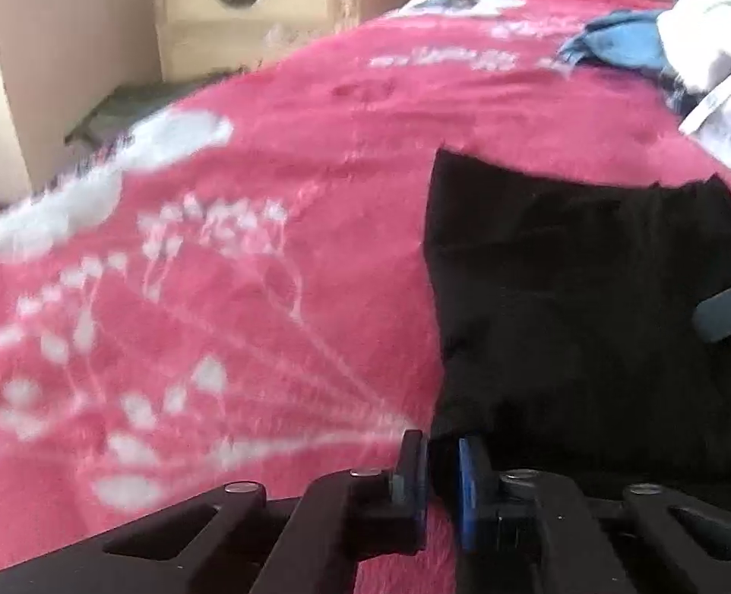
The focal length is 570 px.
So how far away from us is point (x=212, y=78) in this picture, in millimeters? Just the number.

1130

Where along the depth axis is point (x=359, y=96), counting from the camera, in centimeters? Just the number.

39.6

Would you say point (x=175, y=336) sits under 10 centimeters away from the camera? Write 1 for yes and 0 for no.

0

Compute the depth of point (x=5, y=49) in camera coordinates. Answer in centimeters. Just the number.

97.8

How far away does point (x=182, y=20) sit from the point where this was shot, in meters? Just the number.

1.128

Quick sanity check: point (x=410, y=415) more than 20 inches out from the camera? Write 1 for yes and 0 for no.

0

